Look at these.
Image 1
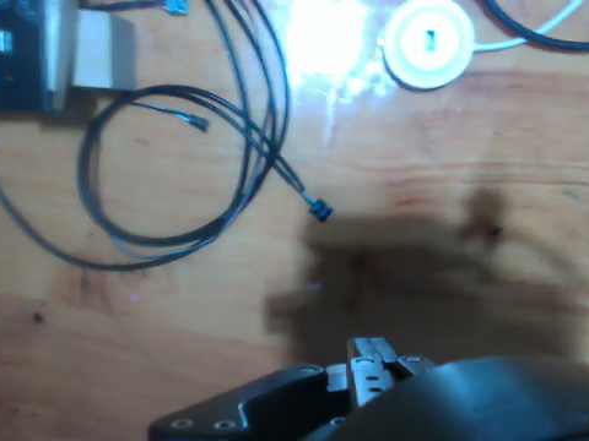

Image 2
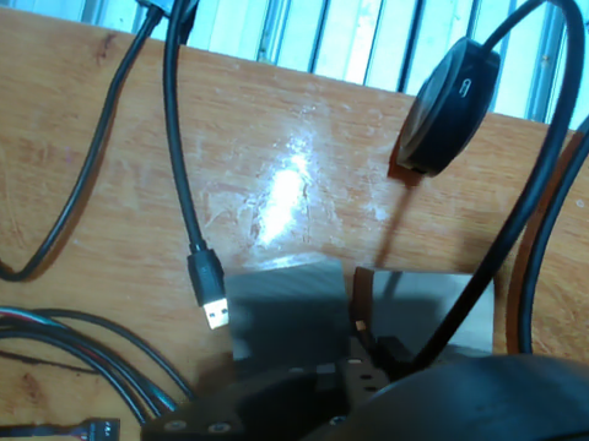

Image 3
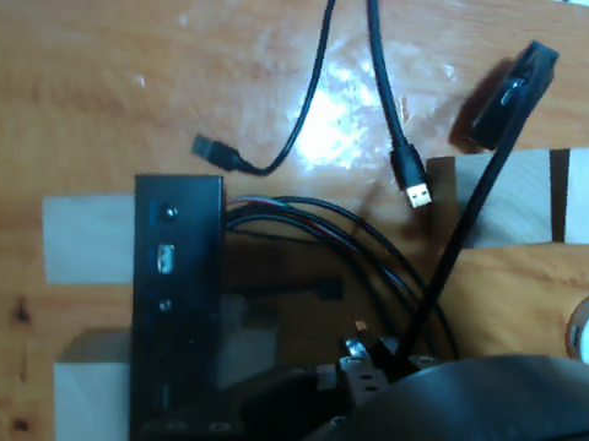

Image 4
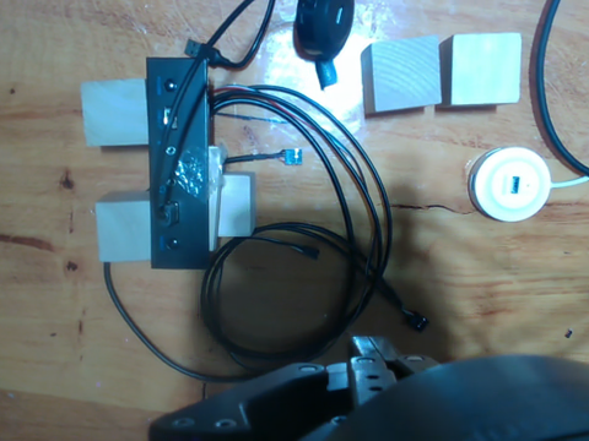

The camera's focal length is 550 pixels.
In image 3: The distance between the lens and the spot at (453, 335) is thirty-seven centimetres.
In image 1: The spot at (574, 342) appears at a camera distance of forty-three centimetres.
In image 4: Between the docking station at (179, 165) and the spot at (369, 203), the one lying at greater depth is the spot at (369, 203).
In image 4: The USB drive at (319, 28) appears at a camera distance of forty-one centimetres.
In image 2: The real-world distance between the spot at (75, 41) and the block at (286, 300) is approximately seventeen centimetres.
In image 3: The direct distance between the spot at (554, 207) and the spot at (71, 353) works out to twenty-nine centimetres.
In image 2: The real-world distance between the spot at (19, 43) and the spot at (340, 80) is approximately sixteen centimetres.
